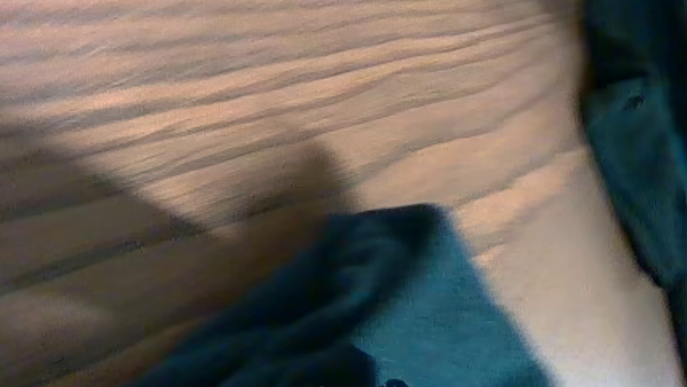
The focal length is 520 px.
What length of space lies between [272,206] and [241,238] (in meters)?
0.013

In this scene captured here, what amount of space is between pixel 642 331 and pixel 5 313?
0.357m

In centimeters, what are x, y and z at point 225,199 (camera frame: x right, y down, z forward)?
(-2.8, 0.2, 12.5)

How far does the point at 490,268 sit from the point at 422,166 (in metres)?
0.054

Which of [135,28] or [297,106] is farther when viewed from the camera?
[297,106]

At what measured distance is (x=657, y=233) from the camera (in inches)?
12.98

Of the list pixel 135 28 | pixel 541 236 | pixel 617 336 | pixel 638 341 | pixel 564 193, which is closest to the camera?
pixel 135 28

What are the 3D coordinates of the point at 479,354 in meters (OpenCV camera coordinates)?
(0.033, 0.039, 0.125)

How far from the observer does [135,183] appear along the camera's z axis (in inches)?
4.34

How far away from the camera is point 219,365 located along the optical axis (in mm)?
106

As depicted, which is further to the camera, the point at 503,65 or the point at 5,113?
the point at 503,65

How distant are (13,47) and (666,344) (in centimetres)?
41.9

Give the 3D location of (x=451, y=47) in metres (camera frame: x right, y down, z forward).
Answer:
(0.045, -0.060, 0.217)

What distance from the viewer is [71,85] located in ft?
0.344

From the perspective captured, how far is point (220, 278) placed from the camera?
120mm

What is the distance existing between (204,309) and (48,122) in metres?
0.049

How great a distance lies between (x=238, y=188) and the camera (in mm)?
129

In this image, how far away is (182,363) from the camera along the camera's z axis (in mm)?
105

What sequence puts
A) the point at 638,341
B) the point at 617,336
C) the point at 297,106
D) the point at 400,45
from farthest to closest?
the point at 638,341, the point at 617,336, the point at 400,45, the point at 297,106

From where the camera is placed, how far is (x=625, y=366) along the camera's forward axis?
0.979 feet

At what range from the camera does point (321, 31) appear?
162 millimetres

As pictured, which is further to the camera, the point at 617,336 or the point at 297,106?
the point at 617,336
